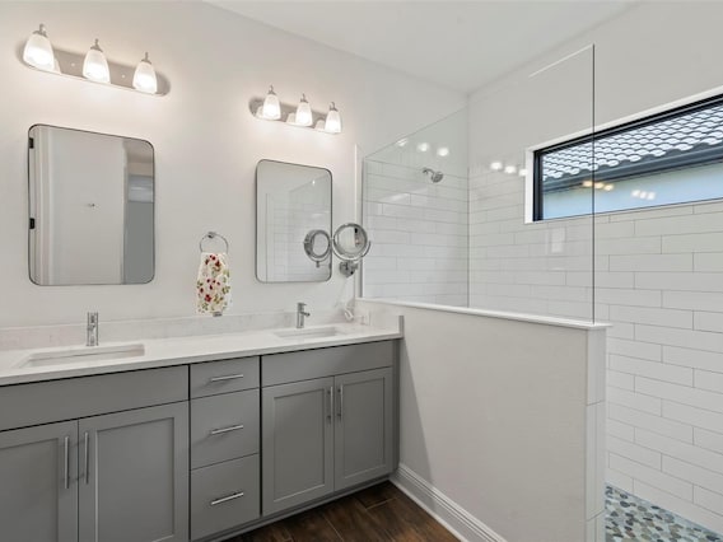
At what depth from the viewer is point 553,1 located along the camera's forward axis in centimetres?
208

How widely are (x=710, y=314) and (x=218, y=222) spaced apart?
8.25 feet

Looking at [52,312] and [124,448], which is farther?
[52,312]

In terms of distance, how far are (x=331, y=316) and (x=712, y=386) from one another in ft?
6.57

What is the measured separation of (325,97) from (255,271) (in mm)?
1242

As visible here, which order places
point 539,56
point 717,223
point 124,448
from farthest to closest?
1. point 539,56
2. point 717,223
3. point 124,448

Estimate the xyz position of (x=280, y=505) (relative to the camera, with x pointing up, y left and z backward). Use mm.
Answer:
(-1087, 373, -1763)

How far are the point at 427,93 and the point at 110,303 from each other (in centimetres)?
256

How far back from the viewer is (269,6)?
7.06ft

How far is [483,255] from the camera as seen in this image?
90.5 inches

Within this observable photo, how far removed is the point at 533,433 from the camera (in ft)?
4.71

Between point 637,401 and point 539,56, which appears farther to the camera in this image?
point 539,56

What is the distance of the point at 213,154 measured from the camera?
2.13 metres

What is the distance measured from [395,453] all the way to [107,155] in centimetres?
216

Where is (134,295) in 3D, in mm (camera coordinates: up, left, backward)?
(-126, 1149, -1936)

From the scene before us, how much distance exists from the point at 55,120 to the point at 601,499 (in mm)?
2736

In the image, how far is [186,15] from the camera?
2065 millimetres

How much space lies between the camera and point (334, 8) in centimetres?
215

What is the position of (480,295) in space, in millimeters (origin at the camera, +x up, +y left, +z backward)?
(-144, -690, -2194)

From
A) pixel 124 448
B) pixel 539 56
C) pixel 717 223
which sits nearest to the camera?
pixel 124 448

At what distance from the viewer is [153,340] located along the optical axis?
6.37 ft

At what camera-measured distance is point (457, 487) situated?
177cm

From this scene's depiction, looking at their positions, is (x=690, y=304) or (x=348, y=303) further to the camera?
(x=348, y=303)
